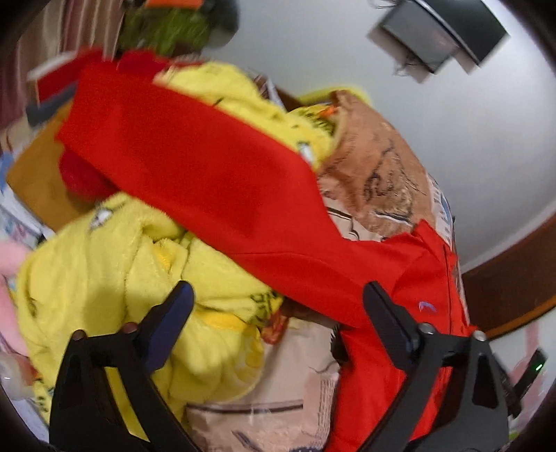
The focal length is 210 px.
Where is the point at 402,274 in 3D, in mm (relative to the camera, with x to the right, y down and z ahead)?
(244, 98, 360)

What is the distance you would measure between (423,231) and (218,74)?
0.514 metres

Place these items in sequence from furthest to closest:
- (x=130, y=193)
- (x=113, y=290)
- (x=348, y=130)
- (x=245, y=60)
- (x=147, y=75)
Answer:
1. (x=245, y=60)
2. (x=348, y=130)
3. (x=147, y=75)
4. (x=130, y=193)
5. (x=113, y=290)

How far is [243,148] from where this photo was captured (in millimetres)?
214

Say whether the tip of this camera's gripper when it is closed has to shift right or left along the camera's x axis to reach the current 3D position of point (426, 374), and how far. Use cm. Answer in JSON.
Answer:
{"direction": "right", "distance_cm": 4.5}

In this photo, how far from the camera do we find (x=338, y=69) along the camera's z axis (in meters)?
0.921

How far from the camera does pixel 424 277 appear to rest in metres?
0.359

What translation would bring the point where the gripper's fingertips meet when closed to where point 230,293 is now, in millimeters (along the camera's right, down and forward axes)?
(-41, 25, 43)

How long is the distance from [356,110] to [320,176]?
0.595 ft

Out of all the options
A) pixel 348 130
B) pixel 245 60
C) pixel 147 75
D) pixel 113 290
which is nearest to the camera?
pixel 113 290

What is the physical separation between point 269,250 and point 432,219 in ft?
1.715

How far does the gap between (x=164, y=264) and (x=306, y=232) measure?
14.6 cm

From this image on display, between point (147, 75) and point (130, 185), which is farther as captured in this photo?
point (147, 75)

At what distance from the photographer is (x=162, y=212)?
172 mm

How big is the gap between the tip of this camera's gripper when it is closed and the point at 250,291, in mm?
65

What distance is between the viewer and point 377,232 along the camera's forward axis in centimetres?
44.3

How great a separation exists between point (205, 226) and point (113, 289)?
4.05 inches

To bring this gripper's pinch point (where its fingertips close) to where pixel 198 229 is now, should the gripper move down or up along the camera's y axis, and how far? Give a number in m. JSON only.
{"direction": "up", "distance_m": 0.030}

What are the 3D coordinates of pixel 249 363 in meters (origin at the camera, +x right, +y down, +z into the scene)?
(-0.026, 0.123, 0.159)

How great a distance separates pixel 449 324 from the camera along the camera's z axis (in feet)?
0.967

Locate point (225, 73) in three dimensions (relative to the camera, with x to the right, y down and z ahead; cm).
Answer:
(-8.1, -22.8, 25.6)

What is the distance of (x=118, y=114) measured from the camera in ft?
0.540

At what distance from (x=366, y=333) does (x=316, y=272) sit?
0.125 m

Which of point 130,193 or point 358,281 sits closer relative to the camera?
point 130,193

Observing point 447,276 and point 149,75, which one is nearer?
point 149,75

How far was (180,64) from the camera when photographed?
0.238 meters

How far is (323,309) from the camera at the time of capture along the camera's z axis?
22.1 centimetres
